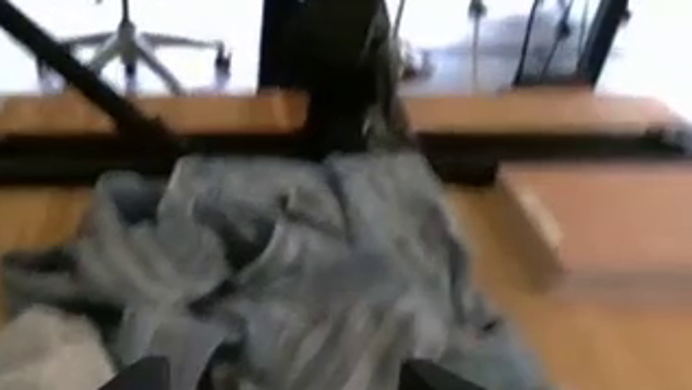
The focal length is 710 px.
How far from the camera would you say the spot at <232, 245> is (millimeters)?
Answer:
392
Please determine whether the spot at <603, 380> is closer to the camera than the spot at <583, 49>. (Y/N)
Answer:
Y
hey which is further back, the spot at <590, 107> or the spot at <260, 164>
Answer:
spot at <590, 107>
the spot at <232, 66> vs the spot at <505, 46>, which is further away
Answer:
spot at <505, 46>
